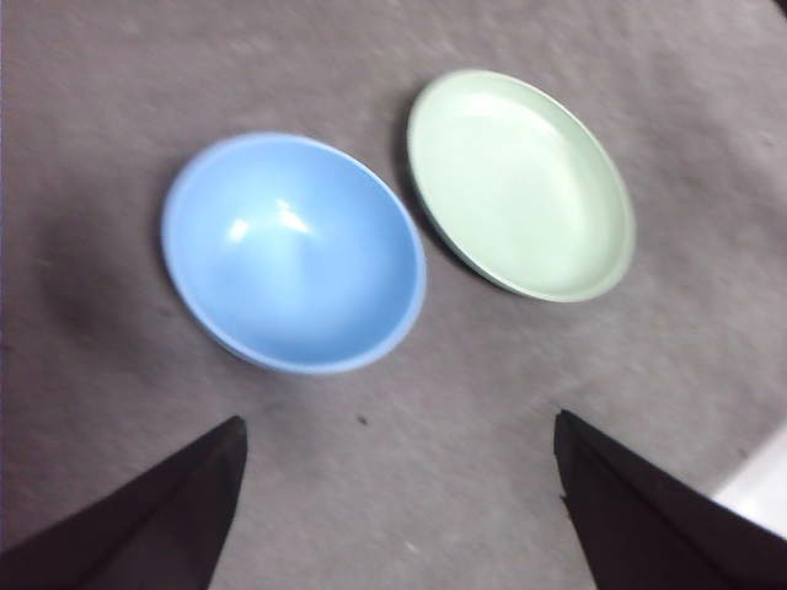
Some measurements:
The separation between the fingertips and the green plate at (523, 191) measures 15 in.
To be level with the blue bowl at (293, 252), the gripper must still advance 9 in.
The left-right offset of the blue bowl with respect to the end effector is 3 in to the left.
